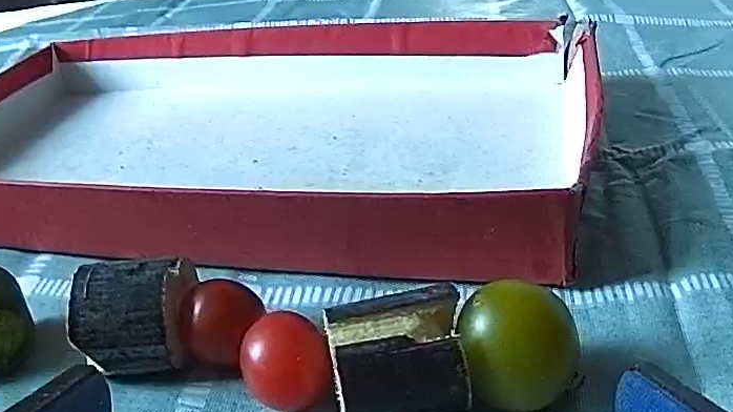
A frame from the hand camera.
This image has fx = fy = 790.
### Does moving the red box @ <226, 233> to the image centre require increasing its x-coordinate?
A) no
B) yes
B) yes

### Which way should a virtual pan shift the view, left or right, so that the red box @ <226, 233> drifts toward the centre?
A) left
B) right
A) left

### If the camera turned away from the green tomato @ <519, 345> by mistake, from which edge of the view would the green tomato @ <519, 345> leave, left or right?
A) right
B) left
A) right

